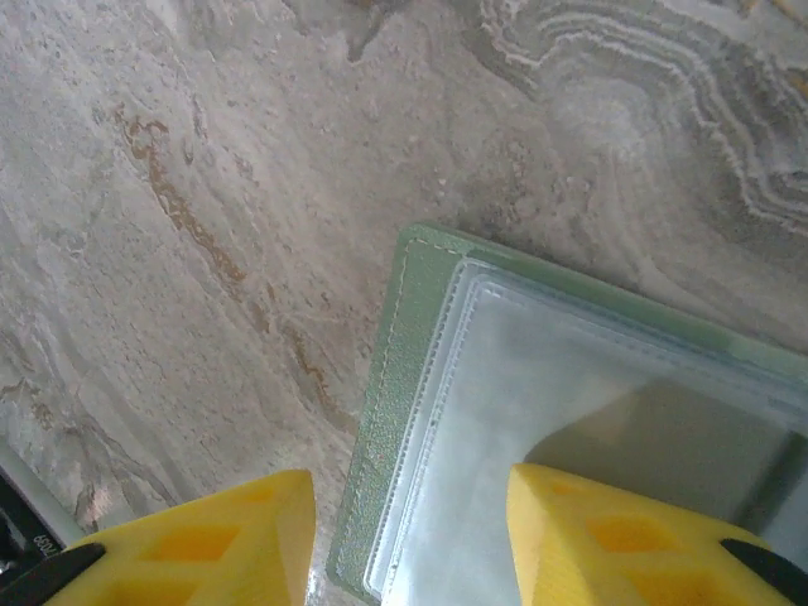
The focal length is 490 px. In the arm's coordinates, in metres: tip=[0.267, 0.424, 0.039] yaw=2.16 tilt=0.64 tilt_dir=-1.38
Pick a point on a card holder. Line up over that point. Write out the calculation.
Card holder: at (417, 379)
Spot straight below the gripper: (450, 455)
Error right in the image ≈ -0.008 m
Error up in the image ≈ 0.015 m
Image right, in the arm's axes = (cos(yaw), sin(yaw)) = (cos(2.16), sin(2.16)) = (-0.556, 0.831)
Image up, in the arm's axes = (-sin(yaw), cos(yaw)) = (-0.831, -0.556)
Move = error right × image right + error up × image up = -0.008 × (-0.556, 0.831) + 0.015 × (-0.831, -0.556) = (-0.008, -0.015) m
Goal = tip + move = (0.267, 0.424) + (-0.008, -0.015) = (0.259, 0.409) m
Distance to move = √((-0.008)² + (-0.015)²) = 0.017 m
Lined up already (within 0.02 m)? 0.017 < 0.02, so yes
